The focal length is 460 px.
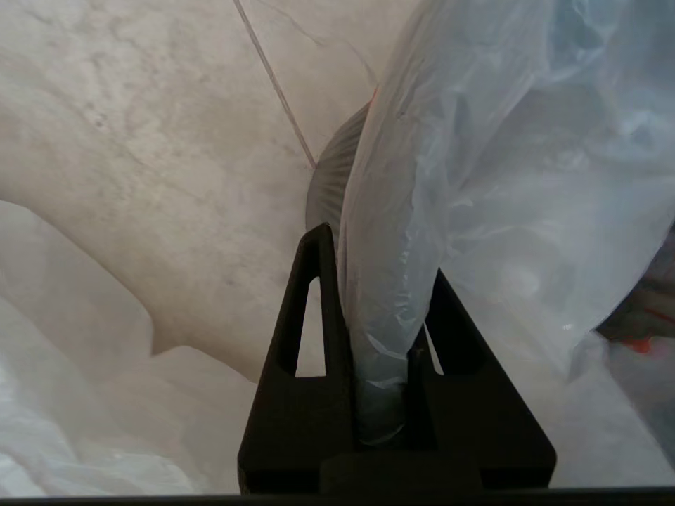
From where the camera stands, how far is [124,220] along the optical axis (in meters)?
0.365

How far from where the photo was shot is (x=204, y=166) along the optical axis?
37.4 centimetres

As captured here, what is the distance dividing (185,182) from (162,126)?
4.7 cm

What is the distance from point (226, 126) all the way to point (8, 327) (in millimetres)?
226

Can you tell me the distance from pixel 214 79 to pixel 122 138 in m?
0.086

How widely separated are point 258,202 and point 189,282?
89 mm

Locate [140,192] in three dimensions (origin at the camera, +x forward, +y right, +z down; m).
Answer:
(0.366, -0.160, -0.049)

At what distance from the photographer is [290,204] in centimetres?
39.2

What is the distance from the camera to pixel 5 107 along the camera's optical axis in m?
0.334

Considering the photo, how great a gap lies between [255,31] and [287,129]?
78 millimetres

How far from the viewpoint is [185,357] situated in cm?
34.4

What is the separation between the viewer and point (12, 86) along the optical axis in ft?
1.094

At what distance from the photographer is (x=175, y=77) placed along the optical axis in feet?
1.174

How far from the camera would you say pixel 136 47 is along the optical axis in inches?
13.70

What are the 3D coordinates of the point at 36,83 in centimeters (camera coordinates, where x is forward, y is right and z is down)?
(33.7, -22.7, -12.8)

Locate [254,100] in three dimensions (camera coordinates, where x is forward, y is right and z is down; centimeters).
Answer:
(37.1, -6.8, -12.3)

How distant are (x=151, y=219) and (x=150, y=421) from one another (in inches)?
7.44

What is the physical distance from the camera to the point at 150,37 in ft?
1.146
